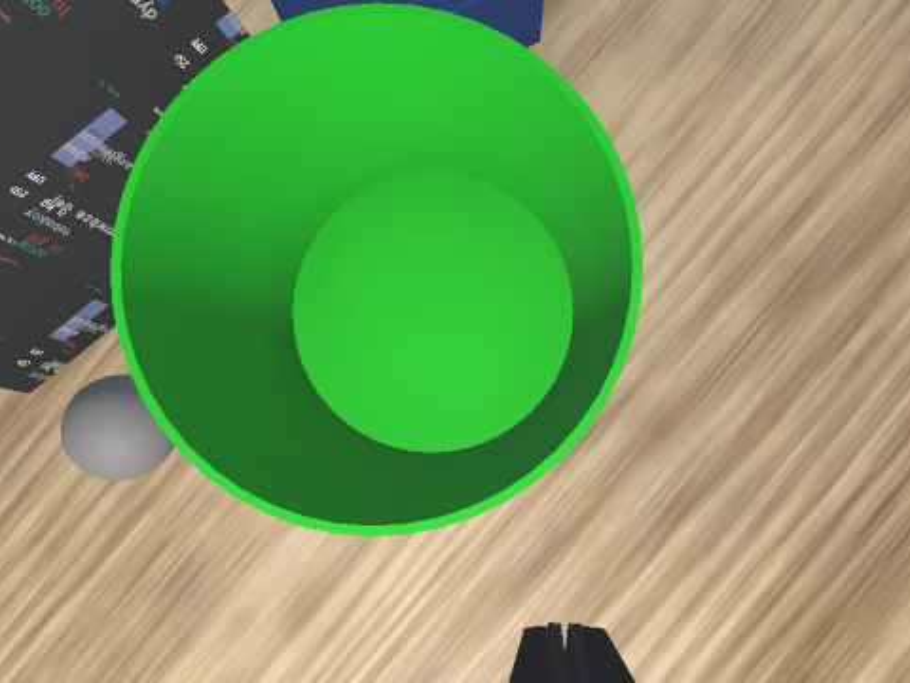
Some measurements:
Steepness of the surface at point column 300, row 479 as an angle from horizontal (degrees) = 89°
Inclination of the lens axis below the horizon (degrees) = 85°
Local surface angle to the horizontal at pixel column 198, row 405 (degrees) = 89°
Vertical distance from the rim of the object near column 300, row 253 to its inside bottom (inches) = 5.2 inches
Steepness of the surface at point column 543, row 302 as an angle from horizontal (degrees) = 0°
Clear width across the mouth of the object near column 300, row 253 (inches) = 4.9 inches
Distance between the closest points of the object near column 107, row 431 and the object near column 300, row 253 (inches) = 1.9 inches
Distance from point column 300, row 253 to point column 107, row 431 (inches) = 4.0 inches
